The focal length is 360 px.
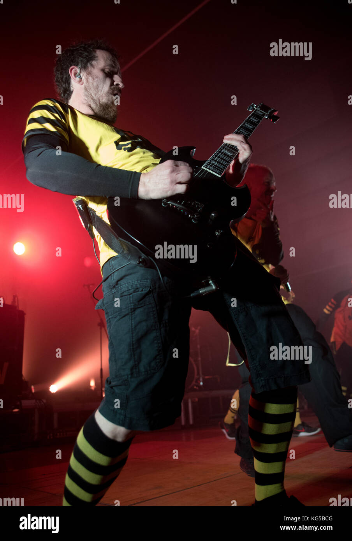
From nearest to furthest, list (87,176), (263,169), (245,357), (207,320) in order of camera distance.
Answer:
(87,176) < (245,357) < (263,169) < (207,320)

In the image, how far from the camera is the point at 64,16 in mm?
3547

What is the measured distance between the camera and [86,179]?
1.03 meters

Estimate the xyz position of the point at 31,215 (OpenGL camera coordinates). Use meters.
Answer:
(-2.83, 1.08, -6.95)

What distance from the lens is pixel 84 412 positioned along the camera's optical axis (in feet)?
17.2

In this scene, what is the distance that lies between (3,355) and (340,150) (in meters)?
6.22

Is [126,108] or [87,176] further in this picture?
[126,108]

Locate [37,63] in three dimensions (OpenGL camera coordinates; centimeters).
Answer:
(-155, 231, -397)

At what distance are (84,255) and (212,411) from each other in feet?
14.6

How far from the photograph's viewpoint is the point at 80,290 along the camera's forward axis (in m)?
8.68

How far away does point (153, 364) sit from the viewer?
3.22ft

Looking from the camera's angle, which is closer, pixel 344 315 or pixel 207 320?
pixel 344 315

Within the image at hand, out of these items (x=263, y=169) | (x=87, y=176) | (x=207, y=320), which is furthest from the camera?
(x=207, y=320)

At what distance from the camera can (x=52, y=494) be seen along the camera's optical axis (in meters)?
1.77

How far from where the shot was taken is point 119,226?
105cm

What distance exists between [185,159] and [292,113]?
470 centimetres

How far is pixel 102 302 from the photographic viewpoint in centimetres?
114

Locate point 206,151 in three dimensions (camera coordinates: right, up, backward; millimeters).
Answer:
(477, 1888, -5633)

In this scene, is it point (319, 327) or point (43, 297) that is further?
point (43, 297)

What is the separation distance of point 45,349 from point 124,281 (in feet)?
25.5

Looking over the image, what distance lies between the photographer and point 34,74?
162 inches

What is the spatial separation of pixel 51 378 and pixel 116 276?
7.96 meters

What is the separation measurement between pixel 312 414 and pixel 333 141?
4984mm
